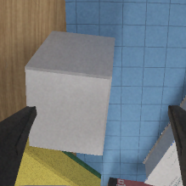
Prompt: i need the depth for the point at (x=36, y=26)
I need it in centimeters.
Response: 20.2 cm

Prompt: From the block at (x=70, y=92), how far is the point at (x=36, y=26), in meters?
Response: 0.079 m

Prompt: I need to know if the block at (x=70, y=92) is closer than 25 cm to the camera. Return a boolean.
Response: true

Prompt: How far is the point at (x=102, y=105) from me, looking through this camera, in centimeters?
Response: 14.9 cm

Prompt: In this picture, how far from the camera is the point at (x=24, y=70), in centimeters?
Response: 22.1 cm

